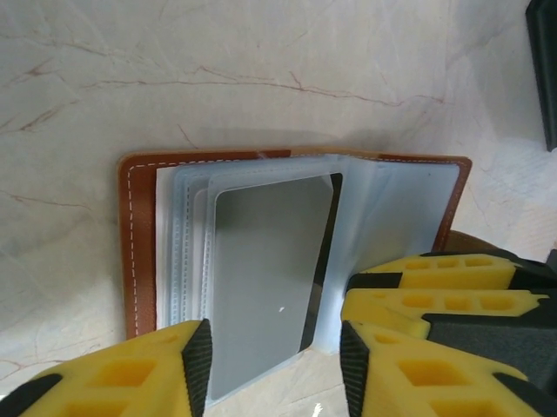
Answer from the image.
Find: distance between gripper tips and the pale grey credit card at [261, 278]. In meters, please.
0.031
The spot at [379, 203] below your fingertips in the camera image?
no
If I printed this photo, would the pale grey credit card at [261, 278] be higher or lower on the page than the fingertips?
higher
